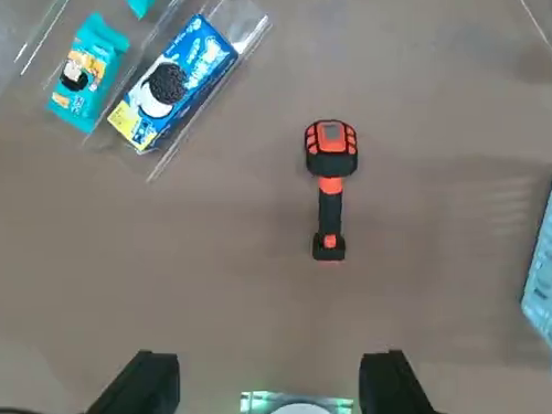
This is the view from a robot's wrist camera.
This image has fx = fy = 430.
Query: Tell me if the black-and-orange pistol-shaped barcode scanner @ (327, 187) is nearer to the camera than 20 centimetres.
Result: nope
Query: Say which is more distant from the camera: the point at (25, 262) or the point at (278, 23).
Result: The point at (25, 262) is further.
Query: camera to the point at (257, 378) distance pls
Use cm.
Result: Estimated at 73.4 centimetres.
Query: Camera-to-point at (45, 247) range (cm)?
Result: 70.0 centimetres or so.
